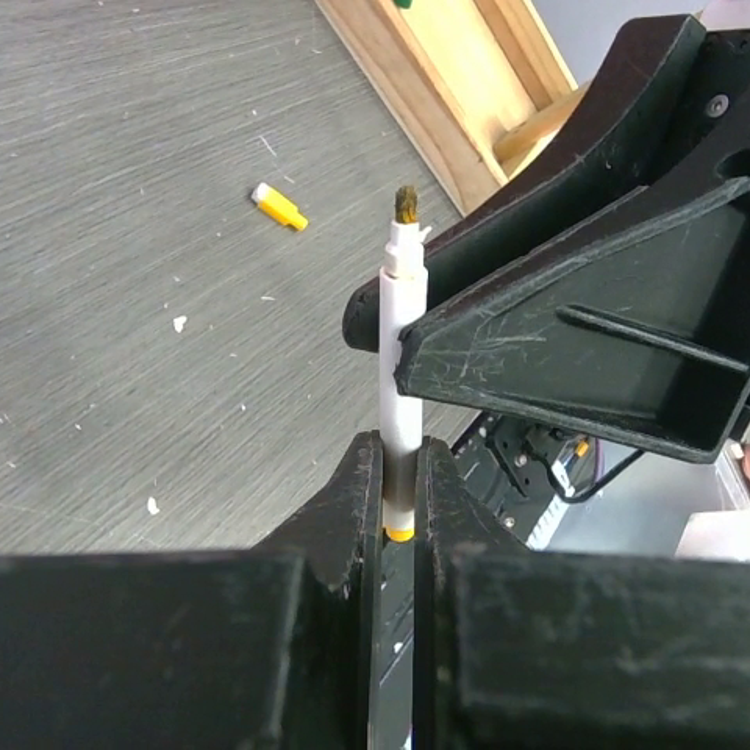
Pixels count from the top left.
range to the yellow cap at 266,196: 41.0 centimeters.
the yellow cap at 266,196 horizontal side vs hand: Left.
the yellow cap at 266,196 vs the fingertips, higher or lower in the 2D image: Higher.
